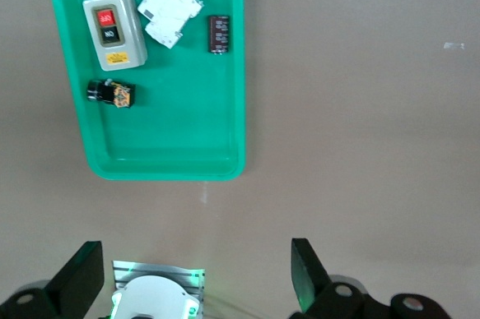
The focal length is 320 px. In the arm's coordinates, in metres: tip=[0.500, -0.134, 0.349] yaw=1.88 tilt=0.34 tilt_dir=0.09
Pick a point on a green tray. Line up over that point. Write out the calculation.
Green tray: at (225, 89)
Going straight down, the gripper lands at: (229, 71)
Gap right in the image ≈ -0.007 m
Gap up in the image ≈ -0.028 m
Image right, in the arm's axes = (cos(yaw), sin(yaw)) = (cos(1.88), sin(1.88)) = (-0.304, 0.953)
Image up, in the arm's axes = (-sin(yaw), cos(yaw)) = (-0.953, -0.304)
Move = gap right · image right + gap up · image up = -0.007 · (-0.304, 0.953) + (-0.028) · (-0.953, -0.304) = (0.029, 0.002) m
Goal = tip + move = (0.500, -0.134) + (0.029, 0.002) = (0.529, -0.132) m
Length of the move = √(0.029² + 0.002²) = 0.029 m
Already lined up (within 0.02 m)? 0.029 ≥ 0.02, so no
